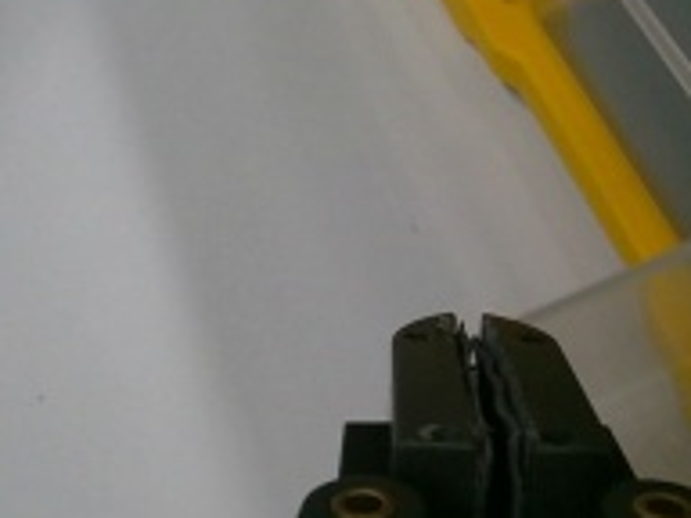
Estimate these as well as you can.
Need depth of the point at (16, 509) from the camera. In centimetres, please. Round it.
23
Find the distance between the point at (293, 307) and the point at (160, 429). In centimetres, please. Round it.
5
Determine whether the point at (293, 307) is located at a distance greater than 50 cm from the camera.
No
